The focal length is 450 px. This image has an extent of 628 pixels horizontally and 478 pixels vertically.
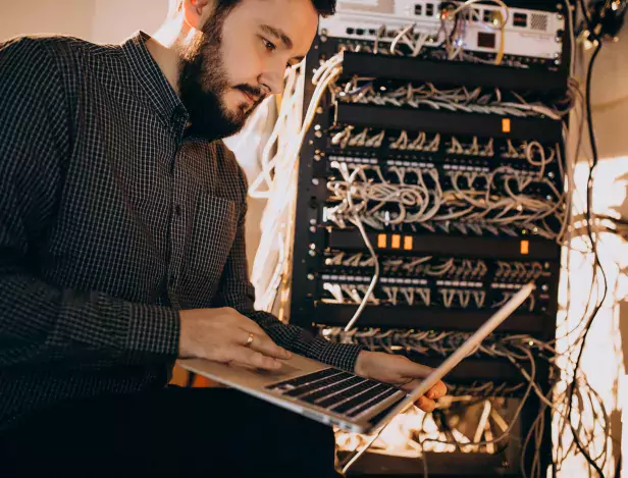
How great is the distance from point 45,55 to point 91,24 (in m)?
1.00

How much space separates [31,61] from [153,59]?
0.21m

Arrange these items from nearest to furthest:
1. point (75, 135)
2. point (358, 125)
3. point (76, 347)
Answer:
point (76, 347) < point (75, 135) < point (358, 125)

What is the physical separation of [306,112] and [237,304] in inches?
20.3

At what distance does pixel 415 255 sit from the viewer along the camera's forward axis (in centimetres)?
118

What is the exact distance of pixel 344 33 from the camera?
116cm

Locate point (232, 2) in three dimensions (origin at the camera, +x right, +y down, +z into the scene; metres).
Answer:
(-0.15, -0.44, 0.85)

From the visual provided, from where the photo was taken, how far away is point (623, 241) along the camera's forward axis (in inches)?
46.2

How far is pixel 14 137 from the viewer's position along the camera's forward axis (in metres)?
0.64

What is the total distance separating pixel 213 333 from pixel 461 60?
94 centimetres

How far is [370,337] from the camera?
3.77 ft

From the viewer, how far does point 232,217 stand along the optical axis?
3.33 ft

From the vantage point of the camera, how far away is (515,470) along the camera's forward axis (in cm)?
125

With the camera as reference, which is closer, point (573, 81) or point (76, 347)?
point (76, 347)

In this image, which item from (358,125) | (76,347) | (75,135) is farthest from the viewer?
(358,125)

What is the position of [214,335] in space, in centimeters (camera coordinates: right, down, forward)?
(-14, 14, 66)

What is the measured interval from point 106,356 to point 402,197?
2.51 ft

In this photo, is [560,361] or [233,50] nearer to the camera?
[233,50]

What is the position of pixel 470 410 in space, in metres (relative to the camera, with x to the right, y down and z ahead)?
(0.45, 0.49, 1.30)

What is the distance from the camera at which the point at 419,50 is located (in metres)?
1.16

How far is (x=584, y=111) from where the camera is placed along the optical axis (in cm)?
127

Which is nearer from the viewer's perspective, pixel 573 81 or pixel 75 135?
pixel 75 135

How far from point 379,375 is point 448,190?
554 mm
